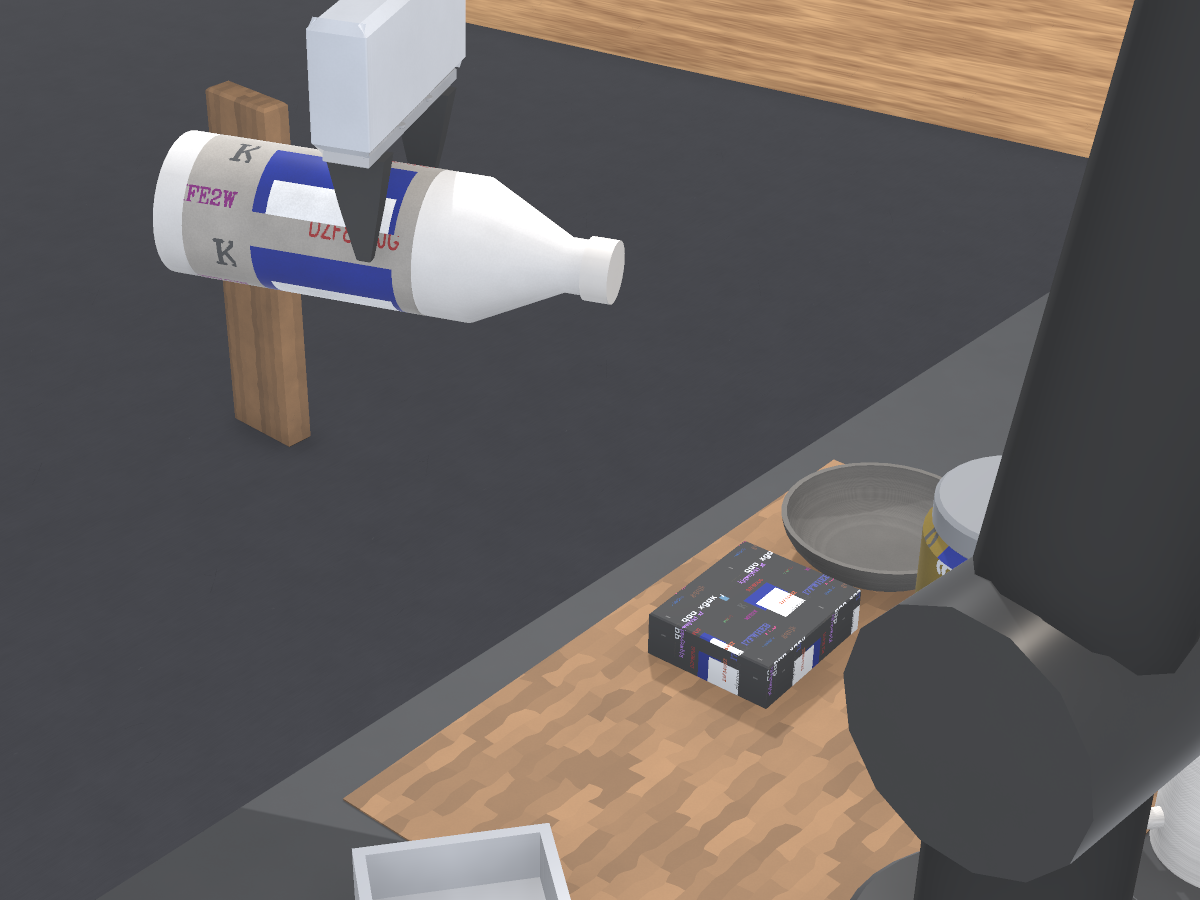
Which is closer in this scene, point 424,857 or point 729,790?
point 424,857

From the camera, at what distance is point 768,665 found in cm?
100.6

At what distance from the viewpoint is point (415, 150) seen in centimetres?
97.3

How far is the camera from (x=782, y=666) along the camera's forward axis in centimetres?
101.6

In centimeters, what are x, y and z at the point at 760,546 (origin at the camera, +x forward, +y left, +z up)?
(114.3, -9.1, -5.5)

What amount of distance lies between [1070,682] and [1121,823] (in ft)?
0.315

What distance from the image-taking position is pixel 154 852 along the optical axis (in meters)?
2.043

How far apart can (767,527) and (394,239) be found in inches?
13.17

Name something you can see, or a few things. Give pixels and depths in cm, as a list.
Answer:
- box (754, 623): 103.5 cm
- bowl (861, 522): 115.7 cm

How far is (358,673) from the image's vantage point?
7.541 feet

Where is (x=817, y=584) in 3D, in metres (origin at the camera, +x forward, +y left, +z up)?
(1.066, -0.115, -0.071)

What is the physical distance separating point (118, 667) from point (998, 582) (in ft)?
5.740

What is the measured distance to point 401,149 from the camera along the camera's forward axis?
3.588 meters

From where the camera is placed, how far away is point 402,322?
3.028m

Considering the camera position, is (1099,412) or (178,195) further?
(178,195)

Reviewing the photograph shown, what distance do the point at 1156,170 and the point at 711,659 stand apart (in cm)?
48.3

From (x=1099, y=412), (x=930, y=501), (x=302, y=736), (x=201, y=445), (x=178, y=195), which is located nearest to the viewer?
(x=1099, y=412)

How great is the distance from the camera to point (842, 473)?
1.161 metres
